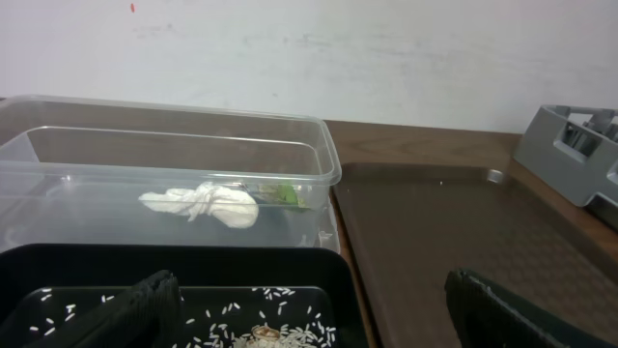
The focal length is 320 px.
Input: how far sideways is the napkin at (208, 204) from the tool tip
Output: 8.5cm to the left
Input: How much reach is still needed along the approach axis to get level with the napkin at (208, 204)?
Output: Around 15.1cm
